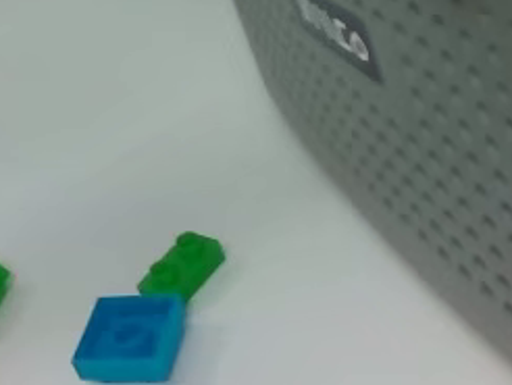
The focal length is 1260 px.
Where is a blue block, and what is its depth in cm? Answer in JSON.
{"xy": [134, 329], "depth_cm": 42.9}
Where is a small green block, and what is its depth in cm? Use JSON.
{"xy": [194, 257], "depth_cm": 45.3}
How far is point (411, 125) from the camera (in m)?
0.344
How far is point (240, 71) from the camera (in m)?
0.566
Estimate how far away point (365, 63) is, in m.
0.355
